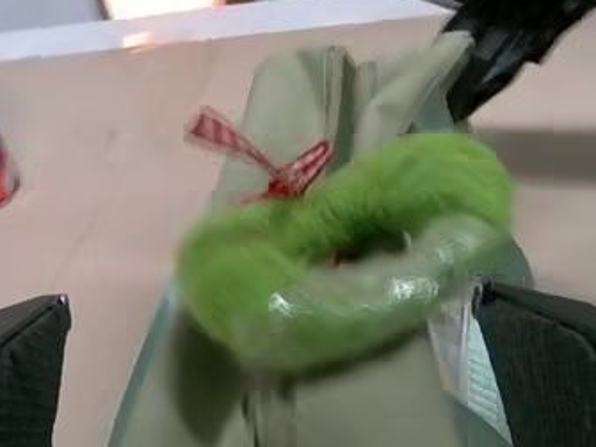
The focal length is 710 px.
**Question:** distance from camera to point (511, 20)?
a) 31 cm b) 16 cm
**Answer:** a

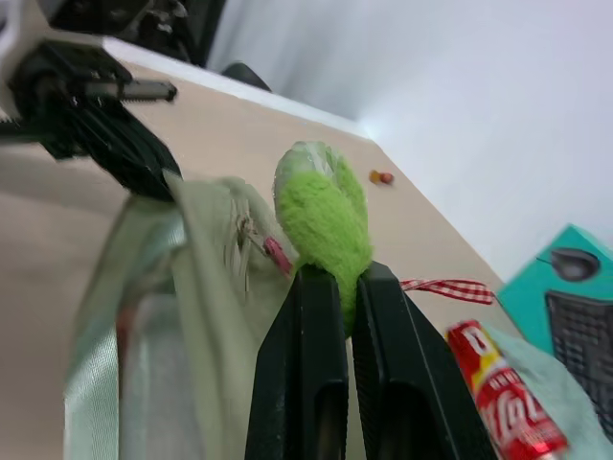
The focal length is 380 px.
**Question:** distance from camera to point (537, 312)?
a) 28 cm b) 100 cm c) 53 cm d) 187 cm
**Answer:** c

